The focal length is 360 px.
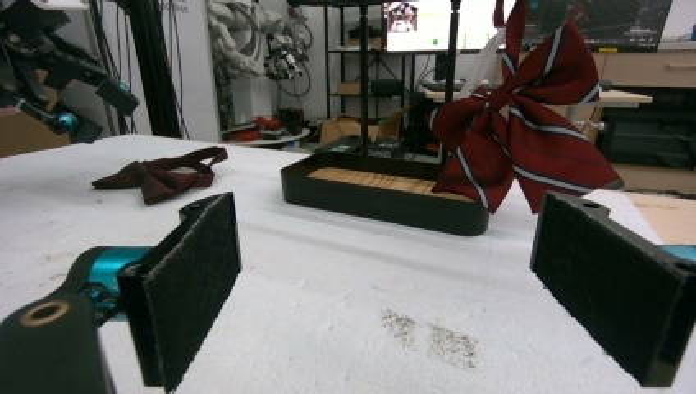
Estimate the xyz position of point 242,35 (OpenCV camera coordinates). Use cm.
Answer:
(-82.2, -125.2, 276.2)

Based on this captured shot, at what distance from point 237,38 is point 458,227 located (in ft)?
9.62

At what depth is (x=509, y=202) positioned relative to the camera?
1.149ft

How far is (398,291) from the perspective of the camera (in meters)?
0.22

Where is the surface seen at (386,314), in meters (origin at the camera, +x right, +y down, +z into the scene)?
(0.022, 0.067, 0.201)

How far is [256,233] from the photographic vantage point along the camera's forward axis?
0.959 feet

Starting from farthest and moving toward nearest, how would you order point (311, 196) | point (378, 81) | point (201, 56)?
1. point (378, 81)
2. point (201, 56)
3. point (311, 196)

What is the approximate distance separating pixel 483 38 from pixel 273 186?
156.1 centimetres

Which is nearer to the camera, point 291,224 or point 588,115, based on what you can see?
point 291,224

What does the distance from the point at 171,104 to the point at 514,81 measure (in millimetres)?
1412

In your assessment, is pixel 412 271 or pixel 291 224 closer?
pixel 412 271

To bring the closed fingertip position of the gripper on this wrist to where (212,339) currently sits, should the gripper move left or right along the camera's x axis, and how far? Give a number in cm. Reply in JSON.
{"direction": "left", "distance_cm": 7.9}

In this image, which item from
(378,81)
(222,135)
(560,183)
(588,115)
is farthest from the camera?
(378,81)

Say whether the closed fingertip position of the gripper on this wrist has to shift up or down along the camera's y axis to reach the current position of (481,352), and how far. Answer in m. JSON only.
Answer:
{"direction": "down", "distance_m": 0.070}

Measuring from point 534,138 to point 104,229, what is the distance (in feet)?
1.17

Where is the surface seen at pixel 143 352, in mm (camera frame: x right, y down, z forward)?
(-35, 27, 61)

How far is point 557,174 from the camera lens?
26.1 cm

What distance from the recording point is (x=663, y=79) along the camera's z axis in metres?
1.93

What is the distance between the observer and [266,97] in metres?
3.18

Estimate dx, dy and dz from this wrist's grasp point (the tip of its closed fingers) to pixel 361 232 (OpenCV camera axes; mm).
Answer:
(3, 23, 183)

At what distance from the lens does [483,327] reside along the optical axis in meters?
0.19

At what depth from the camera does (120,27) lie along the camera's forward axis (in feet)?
4.55

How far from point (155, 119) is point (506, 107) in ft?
4.69

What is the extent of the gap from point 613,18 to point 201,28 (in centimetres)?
222.7

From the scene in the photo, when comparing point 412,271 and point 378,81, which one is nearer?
point 412,271

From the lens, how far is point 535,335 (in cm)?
18.4

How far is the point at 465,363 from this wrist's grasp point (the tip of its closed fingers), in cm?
10.3
